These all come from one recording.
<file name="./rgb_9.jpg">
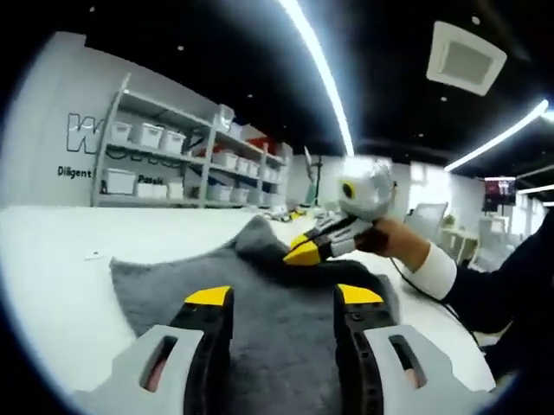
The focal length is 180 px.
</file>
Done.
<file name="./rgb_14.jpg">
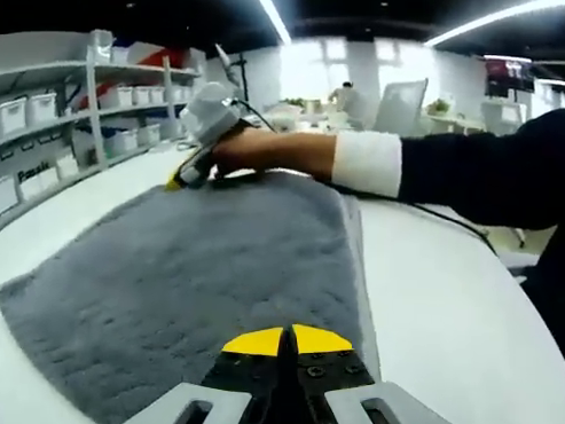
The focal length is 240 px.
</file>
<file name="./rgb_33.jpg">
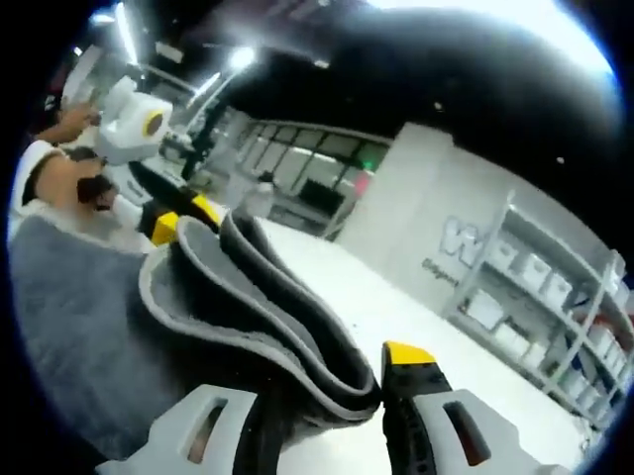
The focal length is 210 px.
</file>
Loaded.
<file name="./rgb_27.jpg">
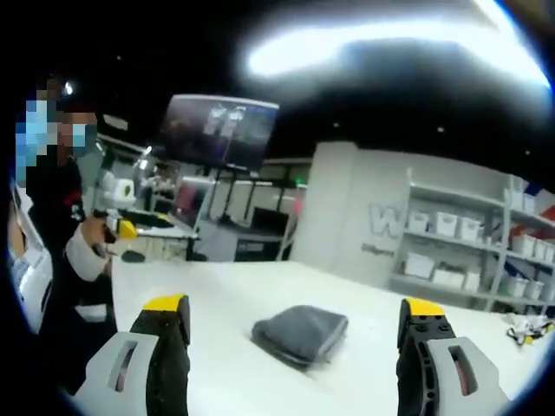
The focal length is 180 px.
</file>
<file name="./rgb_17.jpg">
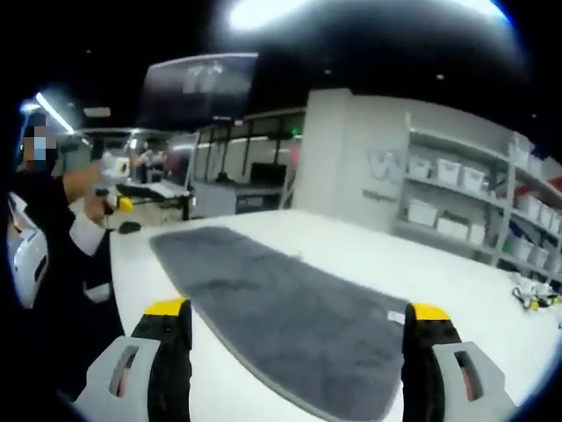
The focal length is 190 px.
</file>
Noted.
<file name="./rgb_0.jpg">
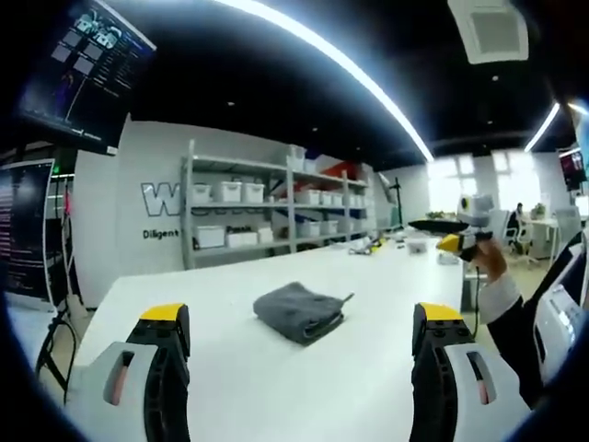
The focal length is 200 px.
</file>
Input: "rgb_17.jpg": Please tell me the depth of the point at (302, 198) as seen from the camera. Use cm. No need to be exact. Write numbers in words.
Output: two hundred ninety-seven centimetres
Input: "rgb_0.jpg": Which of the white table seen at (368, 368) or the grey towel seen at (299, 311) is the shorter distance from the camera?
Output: the white table
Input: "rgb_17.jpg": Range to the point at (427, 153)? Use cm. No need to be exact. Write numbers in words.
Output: one hundred ninety-eight centimetres
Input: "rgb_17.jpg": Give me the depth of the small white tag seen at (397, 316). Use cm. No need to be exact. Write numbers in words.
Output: thirty-one centimetres
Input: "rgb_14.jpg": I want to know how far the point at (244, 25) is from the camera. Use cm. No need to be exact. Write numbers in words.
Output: three hundred eighty-three centimetres
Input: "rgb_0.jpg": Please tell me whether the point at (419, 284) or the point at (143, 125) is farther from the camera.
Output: the point at (143, 125)
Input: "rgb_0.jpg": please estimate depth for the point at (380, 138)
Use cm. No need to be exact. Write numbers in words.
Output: three hundred ninety-six centimetres
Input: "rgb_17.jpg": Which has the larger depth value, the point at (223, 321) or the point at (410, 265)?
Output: the point at (410, 265)
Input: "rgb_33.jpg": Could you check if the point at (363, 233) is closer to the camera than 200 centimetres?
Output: no
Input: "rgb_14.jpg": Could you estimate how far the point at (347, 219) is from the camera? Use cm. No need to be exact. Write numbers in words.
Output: twenty centimetres
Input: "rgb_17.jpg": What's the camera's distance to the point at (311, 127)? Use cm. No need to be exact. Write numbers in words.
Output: two hundred seventy-four centimetres
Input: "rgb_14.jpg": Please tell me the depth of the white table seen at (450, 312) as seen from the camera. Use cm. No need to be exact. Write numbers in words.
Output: twelve centimetres
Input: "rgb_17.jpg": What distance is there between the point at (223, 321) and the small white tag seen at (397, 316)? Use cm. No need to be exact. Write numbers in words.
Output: thirty-four centimetres
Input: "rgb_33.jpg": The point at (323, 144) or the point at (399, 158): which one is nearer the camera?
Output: the point at (399, 158)
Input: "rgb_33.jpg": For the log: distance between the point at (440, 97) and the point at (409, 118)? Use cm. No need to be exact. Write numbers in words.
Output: seventy-five centimetres
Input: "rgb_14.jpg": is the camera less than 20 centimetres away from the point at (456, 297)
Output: yes
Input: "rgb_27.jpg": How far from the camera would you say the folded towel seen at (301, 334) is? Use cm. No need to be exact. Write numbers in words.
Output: thirty-three centimetres
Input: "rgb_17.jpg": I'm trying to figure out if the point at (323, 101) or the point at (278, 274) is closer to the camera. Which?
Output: the point at (278, 274)
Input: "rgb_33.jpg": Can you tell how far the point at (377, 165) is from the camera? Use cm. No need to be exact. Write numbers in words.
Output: three hundred thirty-six centimetres
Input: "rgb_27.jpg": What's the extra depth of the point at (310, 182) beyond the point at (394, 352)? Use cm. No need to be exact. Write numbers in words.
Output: two hundred seventy-five centimetres
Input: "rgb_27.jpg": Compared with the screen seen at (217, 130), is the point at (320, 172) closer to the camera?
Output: no
